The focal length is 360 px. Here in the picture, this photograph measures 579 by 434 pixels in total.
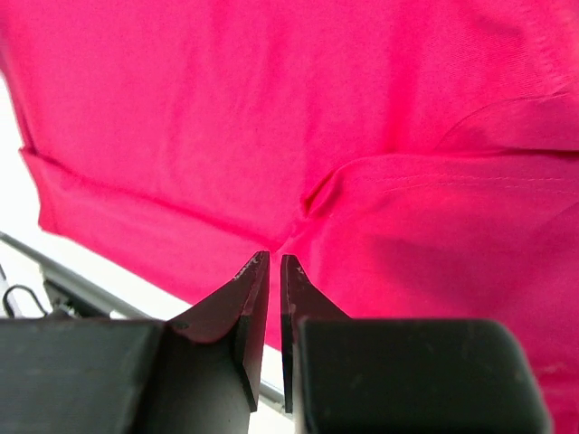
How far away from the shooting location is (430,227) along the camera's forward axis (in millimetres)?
192

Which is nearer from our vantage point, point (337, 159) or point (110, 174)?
point (337, 159)

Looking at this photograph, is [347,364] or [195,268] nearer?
[347,364]

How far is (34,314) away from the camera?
2.046 ft

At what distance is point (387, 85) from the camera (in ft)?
0.59

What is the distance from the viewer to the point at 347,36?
0.18 meters

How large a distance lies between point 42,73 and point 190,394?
420 millimetres

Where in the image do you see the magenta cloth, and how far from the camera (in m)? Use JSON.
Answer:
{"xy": [271, 108], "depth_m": 0.223}

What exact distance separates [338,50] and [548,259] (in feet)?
0.48

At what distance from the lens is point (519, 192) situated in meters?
0.16

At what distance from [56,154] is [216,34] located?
0.29 meters

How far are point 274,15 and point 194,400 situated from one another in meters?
0.20

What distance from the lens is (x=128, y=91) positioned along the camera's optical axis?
292mm

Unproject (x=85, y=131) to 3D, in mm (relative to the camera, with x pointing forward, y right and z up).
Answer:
(354, -206, 92)

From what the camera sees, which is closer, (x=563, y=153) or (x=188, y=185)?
(x=563, y=153)

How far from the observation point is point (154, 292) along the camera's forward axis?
0.41m

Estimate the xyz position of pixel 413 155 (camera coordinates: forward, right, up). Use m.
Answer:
(0.174, 0.061, 0.033)

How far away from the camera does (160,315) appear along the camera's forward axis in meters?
0.42
